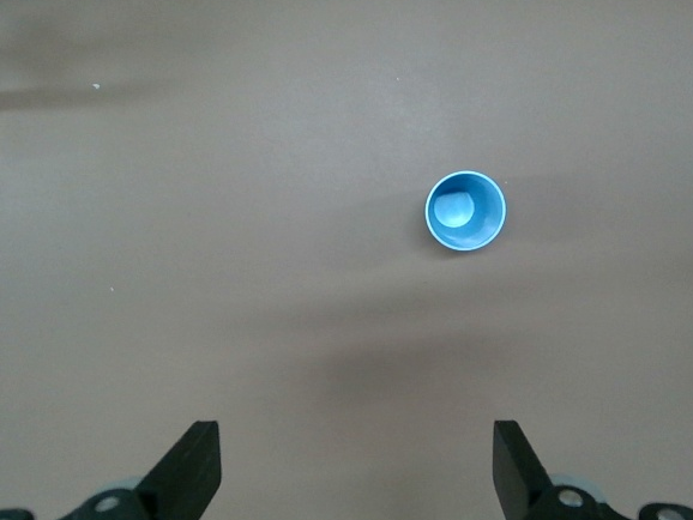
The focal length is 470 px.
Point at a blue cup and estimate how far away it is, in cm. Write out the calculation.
Position in the image: (464, 203)
Edges: (437, 239), (494, 182)
Apparent size = √((494 − 437)² + (239 − 182)²) = 81 px
Real size ≈ 9.0 cm
Distance from the camera = focal length × real size ÷ apparent size = 470 × 9.0 ÷ 81 = 52.2 cm
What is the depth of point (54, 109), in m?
0.560
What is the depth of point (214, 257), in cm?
58.2
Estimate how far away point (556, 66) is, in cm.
54.2
